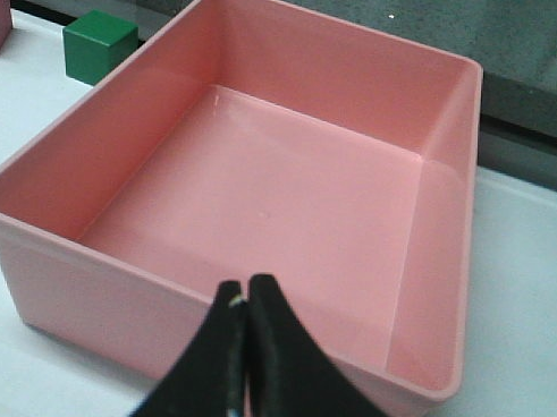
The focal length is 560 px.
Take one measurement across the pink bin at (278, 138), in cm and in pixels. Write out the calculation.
Real size: about 24.6 cm
Edge pixels: (20, 149), (469, 233)
Size in the image = sqrt((469 - 20)^2 + (233 - 149)^2) = 457 px
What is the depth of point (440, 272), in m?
0.319
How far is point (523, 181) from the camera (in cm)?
52.0
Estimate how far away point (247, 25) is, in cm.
49.6
